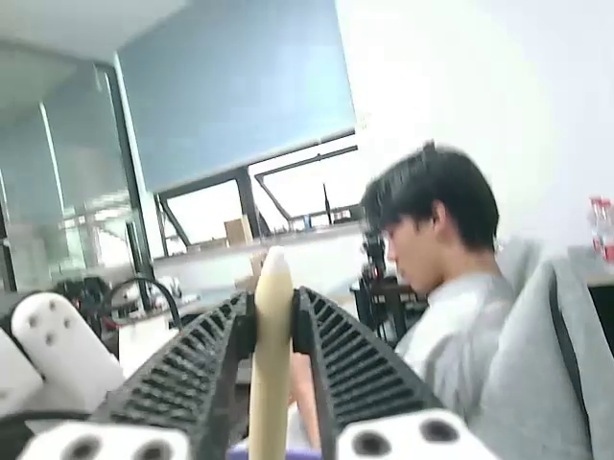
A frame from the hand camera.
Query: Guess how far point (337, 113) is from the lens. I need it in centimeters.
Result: ~230.2 centimeters
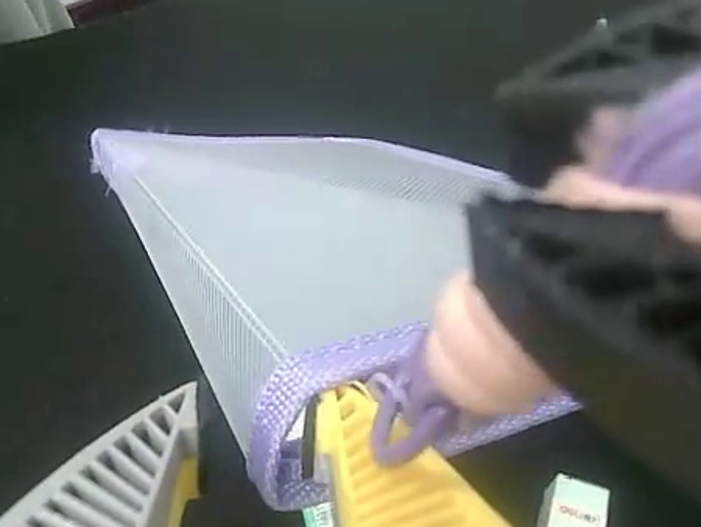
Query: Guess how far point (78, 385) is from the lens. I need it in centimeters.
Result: ~29.1 centimeters
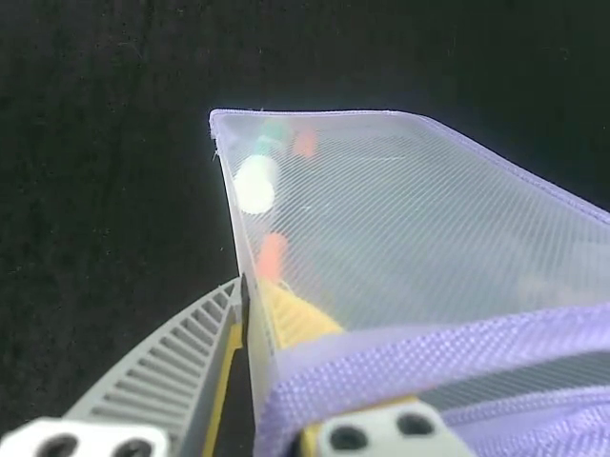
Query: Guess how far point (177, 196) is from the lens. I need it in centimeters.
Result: ~23.7 centimeters
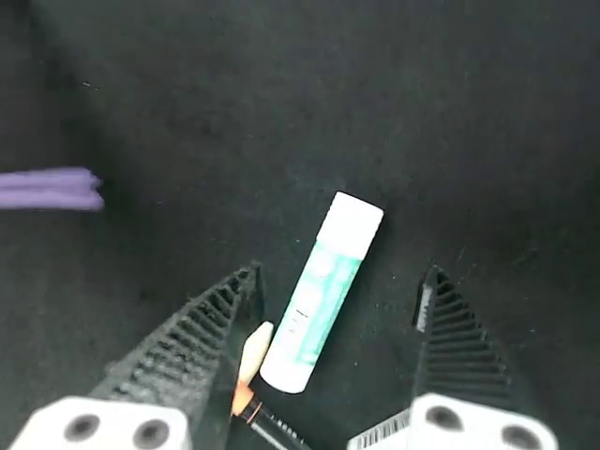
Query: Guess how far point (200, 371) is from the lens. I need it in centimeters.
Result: ~9.1 centimeters
